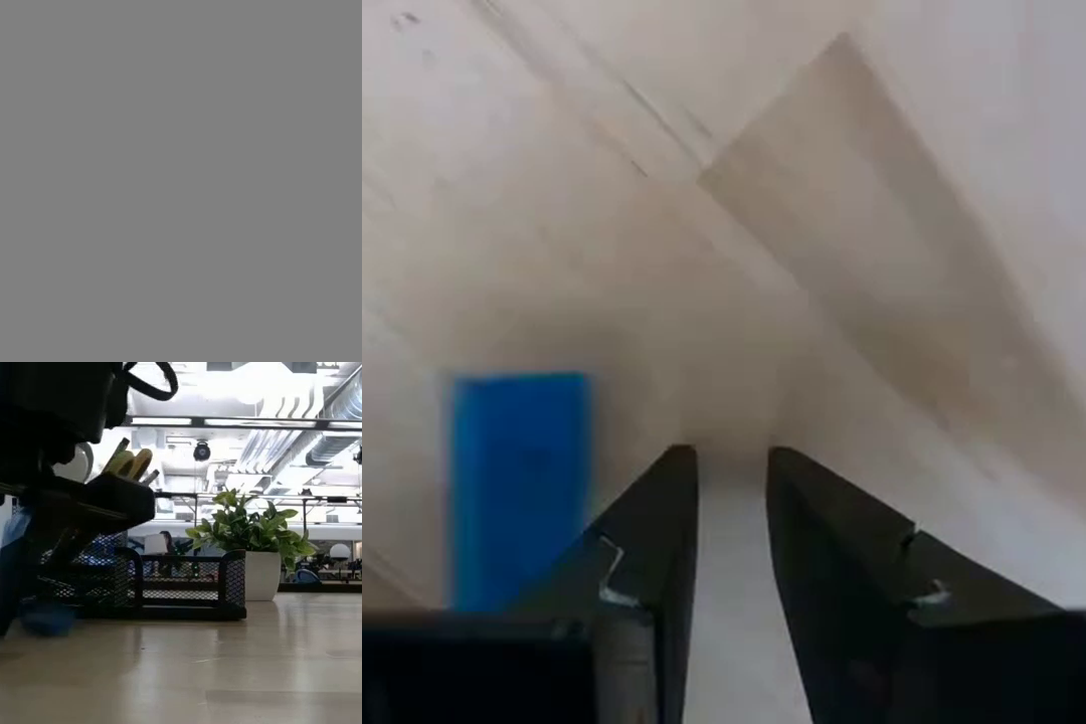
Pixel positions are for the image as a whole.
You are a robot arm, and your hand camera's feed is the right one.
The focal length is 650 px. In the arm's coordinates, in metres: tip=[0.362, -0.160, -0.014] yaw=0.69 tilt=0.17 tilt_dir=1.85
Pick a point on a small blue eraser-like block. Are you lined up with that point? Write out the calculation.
Small blue eraser-like block: pixel (521, 483)
Going straight down, the gripper lands at: (744, 480)
Gap right in the image ≈ -0.036 m
Gap up in the image ≈ 0.001 m
Image right, in the arm's axes = (cos(yaw), sin(yaw)) = (cos(0.69), sin(0.69)) = (0.771, 0.637)
Image up, in the arm's axes = (-sin(yaw), cos(yaw)) = (-0.637, 0.771)
Move = gap right × image right + gap up × image up = -0.036 × (0.771, 0.637) + 0.001 × (-0.637, 0.771) = (-0.028, -0.022) m
Goal = tip + move = (0.362, -0.160) + (-0.028, -0.022) = (0.334, -0.182) m
Distance to move = √((-0.028)² + (-0.022)²) = 0.036 m
Lined up (within 0.02 m)? 0.036 ≥ 0.02, so no
